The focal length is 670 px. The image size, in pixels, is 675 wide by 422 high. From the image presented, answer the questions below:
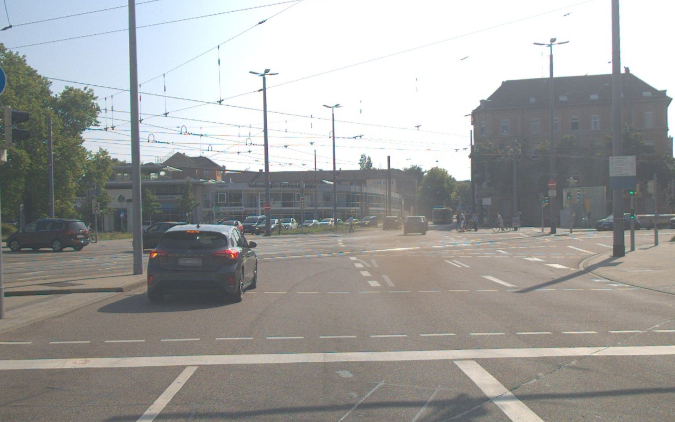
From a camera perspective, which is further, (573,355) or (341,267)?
(341,267)

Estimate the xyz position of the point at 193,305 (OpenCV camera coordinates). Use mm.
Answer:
(-2666, 1661, 12396)

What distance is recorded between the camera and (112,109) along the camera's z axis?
1162 inches

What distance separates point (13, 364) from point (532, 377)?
17.7 feet

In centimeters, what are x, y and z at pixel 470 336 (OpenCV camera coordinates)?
(179, 162, 911)

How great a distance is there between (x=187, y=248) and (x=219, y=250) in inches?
22.3

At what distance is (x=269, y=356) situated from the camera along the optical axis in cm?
766

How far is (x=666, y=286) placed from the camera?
53.2 feet

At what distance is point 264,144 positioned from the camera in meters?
59.3

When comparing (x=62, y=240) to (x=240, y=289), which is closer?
(x=240, y=289)

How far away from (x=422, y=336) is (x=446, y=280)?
348 inches

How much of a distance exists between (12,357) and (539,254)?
24.0m

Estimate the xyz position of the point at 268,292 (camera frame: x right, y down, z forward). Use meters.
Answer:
(-1.51, 1.70, 14.67)

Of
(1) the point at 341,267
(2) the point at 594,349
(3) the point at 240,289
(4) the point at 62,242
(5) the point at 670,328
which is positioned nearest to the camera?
(2) the point at 594,349

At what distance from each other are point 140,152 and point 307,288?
5.88m

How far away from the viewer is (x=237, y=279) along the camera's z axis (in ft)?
39.8

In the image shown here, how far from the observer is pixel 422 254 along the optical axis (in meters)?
27.7

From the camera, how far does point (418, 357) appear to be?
7.73 metres

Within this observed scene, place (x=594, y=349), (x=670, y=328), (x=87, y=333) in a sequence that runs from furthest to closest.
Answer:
(x=670, y=328) > (x=87, y=333) > (x=594, y=349)

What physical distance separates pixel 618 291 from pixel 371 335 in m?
8.51

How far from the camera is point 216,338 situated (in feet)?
28.9

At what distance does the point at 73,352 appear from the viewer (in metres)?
7.91

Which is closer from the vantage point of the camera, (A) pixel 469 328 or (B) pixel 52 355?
(B) pixel 52 355
